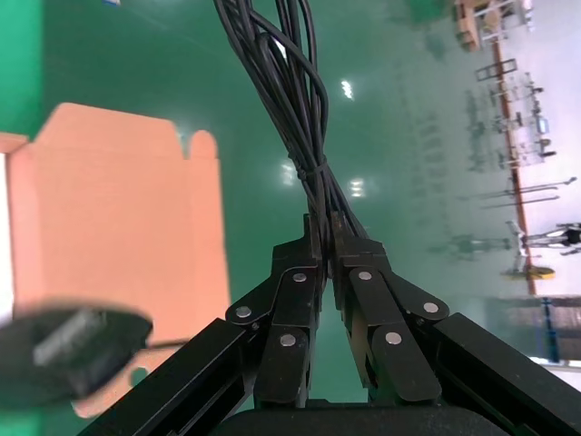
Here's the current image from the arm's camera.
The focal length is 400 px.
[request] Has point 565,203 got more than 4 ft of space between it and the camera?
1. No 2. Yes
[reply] 2
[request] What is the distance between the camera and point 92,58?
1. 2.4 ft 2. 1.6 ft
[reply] 2
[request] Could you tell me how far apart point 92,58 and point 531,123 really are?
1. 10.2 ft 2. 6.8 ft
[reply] 1
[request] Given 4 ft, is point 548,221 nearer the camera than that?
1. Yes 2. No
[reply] 2
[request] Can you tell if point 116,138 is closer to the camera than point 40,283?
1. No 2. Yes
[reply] 1
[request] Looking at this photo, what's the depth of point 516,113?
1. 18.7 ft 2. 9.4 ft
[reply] 2
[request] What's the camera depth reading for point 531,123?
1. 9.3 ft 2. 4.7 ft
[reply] 1
